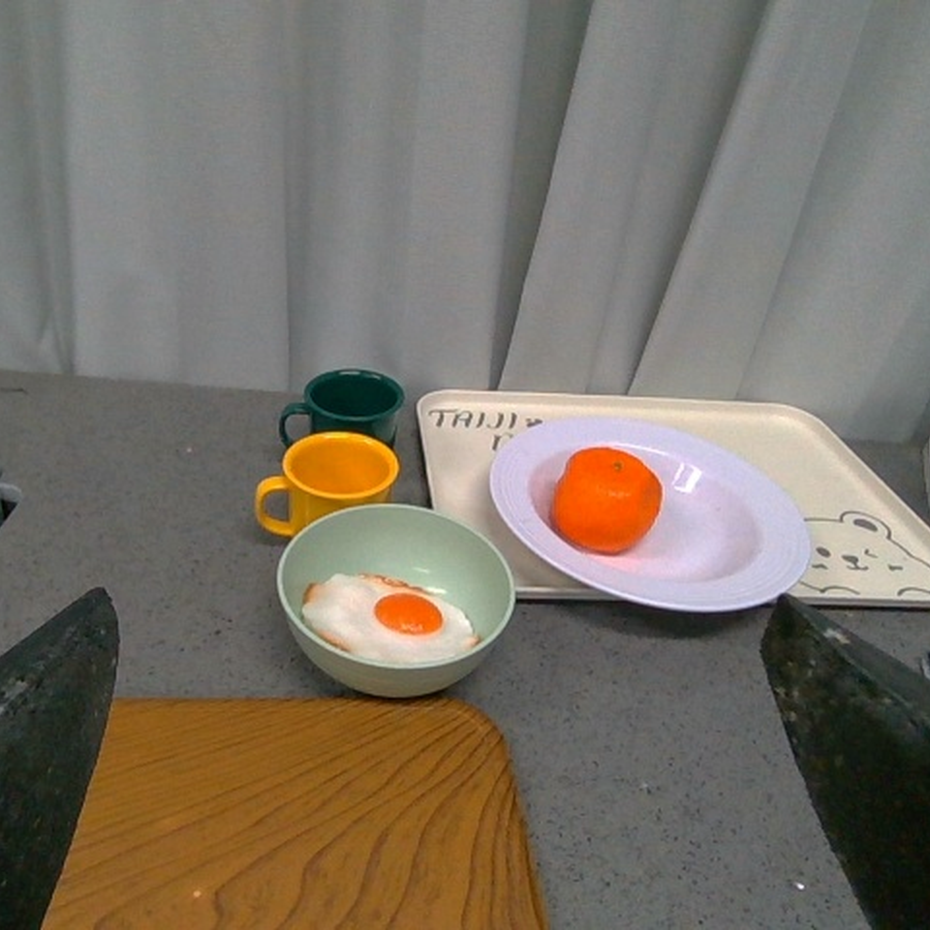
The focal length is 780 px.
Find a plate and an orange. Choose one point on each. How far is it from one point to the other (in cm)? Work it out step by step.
Plate: pixel (727, 543), depth ≈ 57.0 cm
Orange: pixel (607, 495), depth ≈ 52.3 cm
Gap in the image plane ≈ 11.1 cm
Depth gap = 57.0 - 52.3 = 4.7 cm
Total distance = √(gap in the image plane² + depth gap²) = √(11.1² + 4.7²) = 12.1 cm
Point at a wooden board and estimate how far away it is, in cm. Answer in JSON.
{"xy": [318, 812], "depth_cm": 36.2}
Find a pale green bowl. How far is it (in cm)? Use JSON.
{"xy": [423, 547], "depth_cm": 49.5}
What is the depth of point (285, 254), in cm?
66.5
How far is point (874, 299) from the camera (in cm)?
65.0
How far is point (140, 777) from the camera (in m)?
0.373
